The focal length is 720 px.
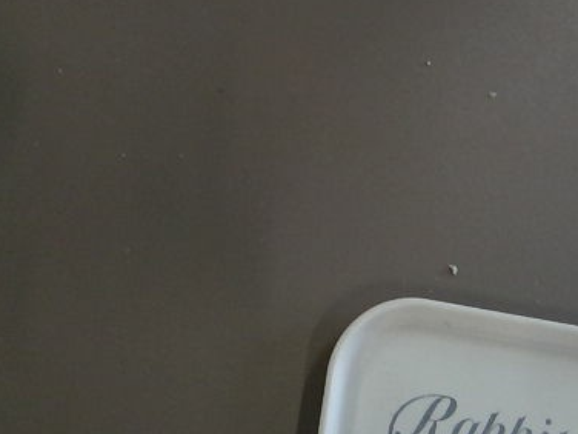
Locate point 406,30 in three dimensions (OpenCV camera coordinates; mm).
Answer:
(52, -83, 319)

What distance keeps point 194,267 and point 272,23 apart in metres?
0.111

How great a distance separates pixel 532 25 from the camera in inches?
12.81

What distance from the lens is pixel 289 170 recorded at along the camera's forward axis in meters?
0.300

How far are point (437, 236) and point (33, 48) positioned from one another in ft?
0.606

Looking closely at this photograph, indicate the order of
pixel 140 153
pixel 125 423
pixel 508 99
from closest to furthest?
pixel 125 423 → pixel 140 153 → pixel 508 99

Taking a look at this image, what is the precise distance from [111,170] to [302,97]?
0.085m

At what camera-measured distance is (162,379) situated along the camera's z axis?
0.278 meters

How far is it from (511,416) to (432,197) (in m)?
0.096

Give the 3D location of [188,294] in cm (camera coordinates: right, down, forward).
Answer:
(-4.0, 3.1, 28.5)

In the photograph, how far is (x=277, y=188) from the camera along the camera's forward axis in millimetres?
298

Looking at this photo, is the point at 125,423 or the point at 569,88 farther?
the point at 569,88

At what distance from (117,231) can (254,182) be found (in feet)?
0.192

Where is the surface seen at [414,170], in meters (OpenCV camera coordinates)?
(0.054, -0.020, 0.306)

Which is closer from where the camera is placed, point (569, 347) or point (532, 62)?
point (569, 347)

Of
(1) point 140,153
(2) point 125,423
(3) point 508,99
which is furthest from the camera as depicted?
(3) point 508,99

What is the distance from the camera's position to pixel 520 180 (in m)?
0.309

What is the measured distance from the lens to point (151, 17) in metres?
0.308

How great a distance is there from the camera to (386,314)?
0.282 metres

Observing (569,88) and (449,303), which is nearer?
(449,303)

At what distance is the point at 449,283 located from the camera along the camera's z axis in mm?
297

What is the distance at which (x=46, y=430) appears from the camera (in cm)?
27.0

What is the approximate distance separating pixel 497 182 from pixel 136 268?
157 millimetres
